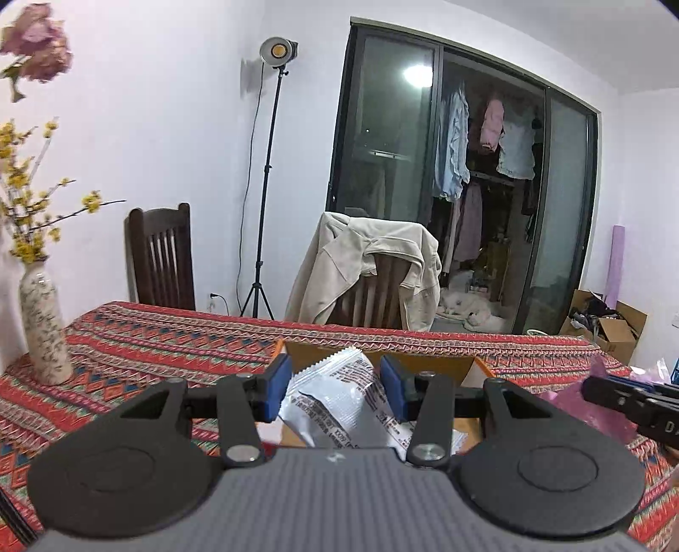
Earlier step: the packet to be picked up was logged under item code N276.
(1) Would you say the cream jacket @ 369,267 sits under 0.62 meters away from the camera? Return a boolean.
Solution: False
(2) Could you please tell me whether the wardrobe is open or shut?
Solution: It is partly open.
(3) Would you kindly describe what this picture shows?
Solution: A gripper with blue-tipped jaws is at a silvery-white packet above a table with a red patterned cloth, in a white-walled room with chairs, a lamp on a stand and a wardrobe of clothes.
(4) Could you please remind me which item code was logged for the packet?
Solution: N276
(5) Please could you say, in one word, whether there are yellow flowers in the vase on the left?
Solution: Yes
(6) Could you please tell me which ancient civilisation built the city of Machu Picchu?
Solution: Machu Picchu was built by the Inca civilisation.
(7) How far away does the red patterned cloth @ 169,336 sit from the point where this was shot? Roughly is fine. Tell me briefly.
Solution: Looks like 0.6 meters.
